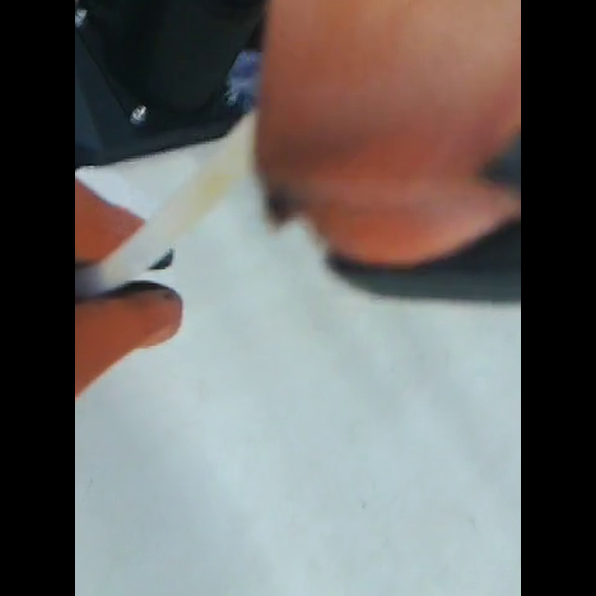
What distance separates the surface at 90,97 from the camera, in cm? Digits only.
35.6

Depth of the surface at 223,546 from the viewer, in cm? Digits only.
30.7

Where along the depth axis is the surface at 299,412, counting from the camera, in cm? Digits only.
35.6

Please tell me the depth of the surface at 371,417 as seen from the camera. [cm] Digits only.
37.9

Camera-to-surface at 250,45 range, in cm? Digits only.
41.1

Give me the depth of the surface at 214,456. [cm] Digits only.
32.2

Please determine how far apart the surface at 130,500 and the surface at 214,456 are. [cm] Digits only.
4.6

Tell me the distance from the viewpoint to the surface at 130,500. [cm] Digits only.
29.4

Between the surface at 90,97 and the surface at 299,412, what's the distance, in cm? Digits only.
21.5

